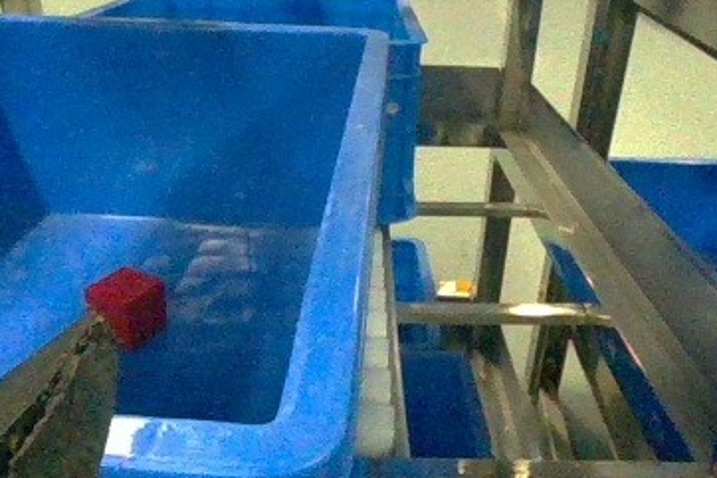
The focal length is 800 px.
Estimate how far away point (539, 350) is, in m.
1.287
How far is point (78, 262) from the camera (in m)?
0.601
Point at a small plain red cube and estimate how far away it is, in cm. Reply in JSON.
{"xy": [129, 296], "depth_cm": 49.2}
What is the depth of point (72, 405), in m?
0.082
